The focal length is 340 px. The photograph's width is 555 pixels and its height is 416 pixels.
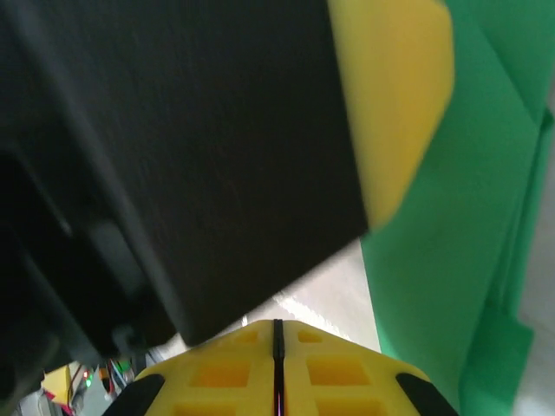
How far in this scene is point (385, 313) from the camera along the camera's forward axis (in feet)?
0.35

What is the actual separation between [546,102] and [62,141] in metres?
0.09

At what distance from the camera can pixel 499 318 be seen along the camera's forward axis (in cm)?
8.4

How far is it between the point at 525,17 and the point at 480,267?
5.5cm

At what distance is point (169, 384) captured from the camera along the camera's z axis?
60 mm

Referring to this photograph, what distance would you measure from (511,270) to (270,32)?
0.08 m

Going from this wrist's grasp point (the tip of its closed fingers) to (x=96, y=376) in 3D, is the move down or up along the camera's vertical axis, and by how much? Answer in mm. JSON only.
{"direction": "down", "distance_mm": 152}

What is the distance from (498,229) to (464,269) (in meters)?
0.01

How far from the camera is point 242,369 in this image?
0.07 m

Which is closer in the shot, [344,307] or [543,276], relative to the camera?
[543,276]

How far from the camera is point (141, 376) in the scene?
0.206ft

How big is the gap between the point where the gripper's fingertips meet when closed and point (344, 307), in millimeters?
36

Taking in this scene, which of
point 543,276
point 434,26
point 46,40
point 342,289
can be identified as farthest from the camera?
point 342,289

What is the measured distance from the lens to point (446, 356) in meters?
0.10

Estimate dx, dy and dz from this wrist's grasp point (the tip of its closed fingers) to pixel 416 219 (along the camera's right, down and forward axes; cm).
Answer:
(3.8, -3.2, 0.1)

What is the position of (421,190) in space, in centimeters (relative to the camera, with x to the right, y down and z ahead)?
(4.0, -0.5, 9.1)

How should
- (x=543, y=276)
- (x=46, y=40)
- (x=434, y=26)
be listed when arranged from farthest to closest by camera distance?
(x=543, y=276) > (x=434, y=26) > (x=46, y=40)

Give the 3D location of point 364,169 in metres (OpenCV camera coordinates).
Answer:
(0.012, -0.005, 0.046)

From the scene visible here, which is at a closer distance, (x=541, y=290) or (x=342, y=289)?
(x=541, y=290)

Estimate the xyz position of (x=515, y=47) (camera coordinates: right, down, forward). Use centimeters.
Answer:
(5.0, -3.4, 7.0)

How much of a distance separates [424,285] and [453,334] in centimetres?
1.5

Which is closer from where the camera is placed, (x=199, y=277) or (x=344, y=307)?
(x=199, y=277)

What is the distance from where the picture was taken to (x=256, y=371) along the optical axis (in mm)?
64

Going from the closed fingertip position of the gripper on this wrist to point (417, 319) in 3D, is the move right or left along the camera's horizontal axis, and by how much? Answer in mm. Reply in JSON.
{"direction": "right", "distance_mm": 41}

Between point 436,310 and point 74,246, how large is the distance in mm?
90

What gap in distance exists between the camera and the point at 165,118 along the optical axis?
39 mm

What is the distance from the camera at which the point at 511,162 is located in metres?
0.07
